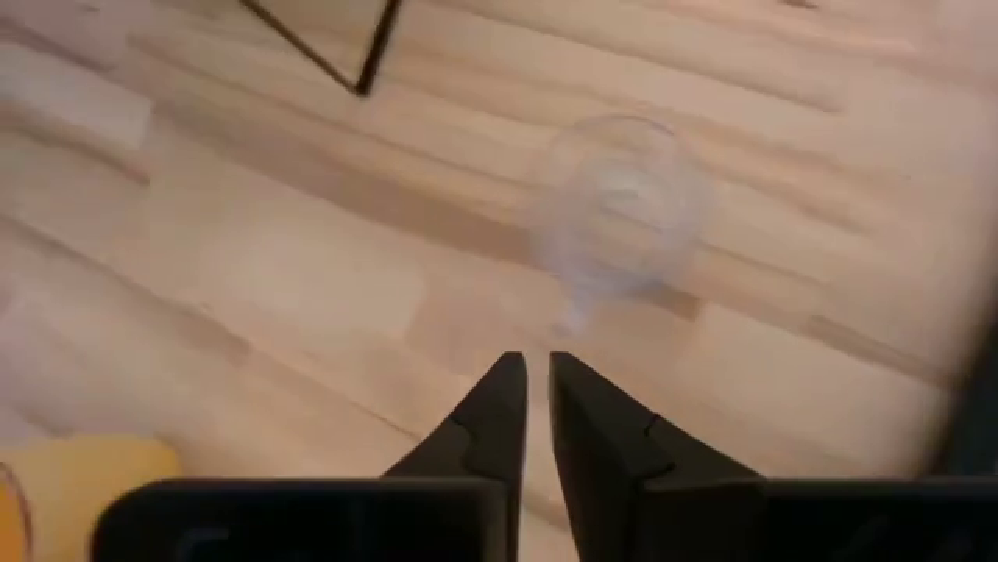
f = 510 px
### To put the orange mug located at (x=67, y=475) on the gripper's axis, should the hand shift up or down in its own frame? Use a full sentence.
In the gripper's frame, pointing straight at the orange mug located at (x=67, y=475) requires the gripper to move down.

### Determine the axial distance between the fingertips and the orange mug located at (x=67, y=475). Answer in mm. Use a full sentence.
Measured along the approach axis, the fingertips are short of the orange mug located at (x=67, y=475) by 130 mm.

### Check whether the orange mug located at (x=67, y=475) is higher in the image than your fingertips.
No.

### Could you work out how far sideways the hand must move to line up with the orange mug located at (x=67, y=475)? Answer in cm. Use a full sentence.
The left/right displacement of the orange mug located at (x=67, y=475) relative to the tool tip is 25.2 cm left.

